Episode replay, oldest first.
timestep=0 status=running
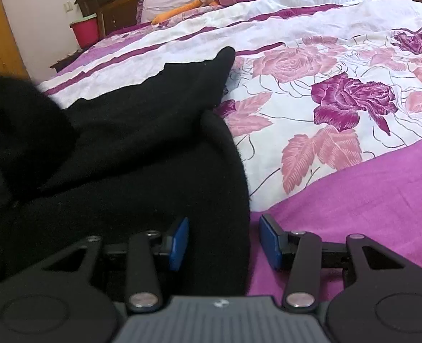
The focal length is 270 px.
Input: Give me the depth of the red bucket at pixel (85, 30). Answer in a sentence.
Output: The image puts the red bucket at pixel (85, 30) at a depth of 1807 mm.
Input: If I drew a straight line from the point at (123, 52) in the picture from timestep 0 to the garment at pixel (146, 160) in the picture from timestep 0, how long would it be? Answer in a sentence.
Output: The Euclidean distance from the point at (123, 52) in the picture from timestep 0 to the garment at pixel (146, 160) in the picture from timestep 0 measures 688 mm.
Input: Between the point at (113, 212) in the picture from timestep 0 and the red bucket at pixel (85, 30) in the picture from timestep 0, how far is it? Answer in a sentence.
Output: Taking depth into account, the red bucket at pixel (85, 30) in the picture from timestep 0 and the point at (113, 212) in the picture from timestep 0 are 2249 mm apart.
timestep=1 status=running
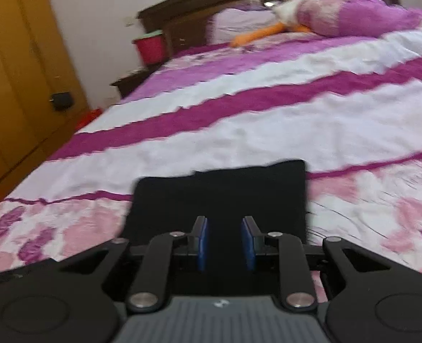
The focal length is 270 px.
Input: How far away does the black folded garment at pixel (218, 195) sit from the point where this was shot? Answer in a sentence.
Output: Measured from the camera, the black folded garment at pixel (218, 195) is 305 mm away.
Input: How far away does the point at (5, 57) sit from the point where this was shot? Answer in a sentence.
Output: The distance between the lens and the point at (5, 57) is 1553 mm.
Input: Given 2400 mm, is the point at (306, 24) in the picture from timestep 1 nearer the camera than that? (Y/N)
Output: Y
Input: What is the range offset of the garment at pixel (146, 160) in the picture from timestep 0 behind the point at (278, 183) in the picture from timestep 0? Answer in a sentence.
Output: Depth-wise, the garment at pixel (146, 160) in the picture from timestep 0 exceeds the point at (278, 183) in the picture from timestep 0 by 50 mm.
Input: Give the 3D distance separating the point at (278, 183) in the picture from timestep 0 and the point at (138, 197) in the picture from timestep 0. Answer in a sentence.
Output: The distance of the point at (278, 183) in the picture from timestep 0 from the point at (138, 197) in the picture from timestep 0 is about 86 mm.
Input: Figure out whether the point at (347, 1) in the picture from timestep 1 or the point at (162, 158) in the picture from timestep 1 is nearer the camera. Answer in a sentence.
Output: Of the point at (162, 158) in the picture from timestep 1 and the point at (347, 1) in the picture from timestep 1, nearest the camera position is the point at (162, 158) in the picture from timestep 1.
